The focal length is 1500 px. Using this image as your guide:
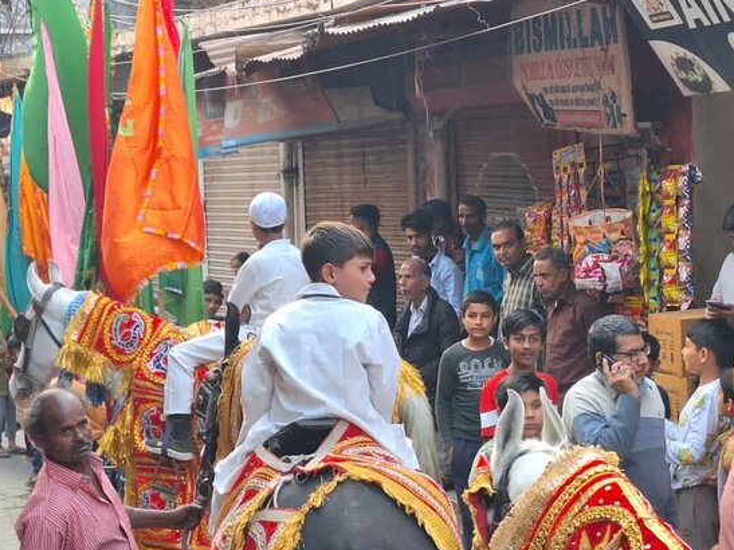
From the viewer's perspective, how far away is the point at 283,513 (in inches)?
167

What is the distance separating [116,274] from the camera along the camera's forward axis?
23.4ft

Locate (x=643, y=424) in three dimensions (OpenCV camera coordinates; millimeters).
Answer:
(1041, 563, 5674)

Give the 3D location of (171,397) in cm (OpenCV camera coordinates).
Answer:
(-83, 52, 635)

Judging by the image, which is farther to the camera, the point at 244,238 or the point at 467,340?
the point at 244,238

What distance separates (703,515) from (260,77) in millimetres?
7374

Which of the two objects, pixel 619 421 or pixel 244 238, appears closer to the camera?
pixel 619 421

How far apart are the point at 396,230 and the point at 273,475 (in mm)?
9113

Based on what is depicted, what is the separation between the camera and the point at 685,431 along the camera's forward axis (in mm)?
6151

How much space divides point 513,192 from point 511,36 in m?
1.62

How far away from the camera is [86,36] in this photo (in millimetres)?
8382

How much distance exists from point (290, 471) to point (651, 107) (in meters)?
5.21

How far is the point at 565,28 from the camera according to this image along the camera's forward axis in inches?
352

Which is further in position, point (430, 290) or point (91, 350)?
point (430, 290)

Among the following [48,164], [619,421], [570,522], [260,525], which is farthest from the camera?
[48,164]

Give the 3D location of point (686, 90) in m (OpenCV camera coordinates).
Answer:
(1.68, -0.97, 7.89)

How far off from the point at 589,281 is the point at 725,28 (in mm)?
1829

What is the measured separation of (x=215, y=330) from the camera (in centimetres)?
663

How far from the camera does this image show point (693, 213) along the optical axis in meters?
8.38

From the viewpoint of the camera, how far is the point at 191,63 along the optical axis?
8.31 m

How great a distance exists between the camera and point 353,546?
4.02 m

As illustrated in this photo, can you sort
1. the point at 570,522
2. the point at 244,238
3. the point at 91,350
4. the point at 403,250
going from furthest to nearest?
1. the point at 244,238
2. the point at 403,250
3. the point at 91,350
4. the point at 570,522

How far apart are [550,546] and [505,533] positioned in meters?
0.13
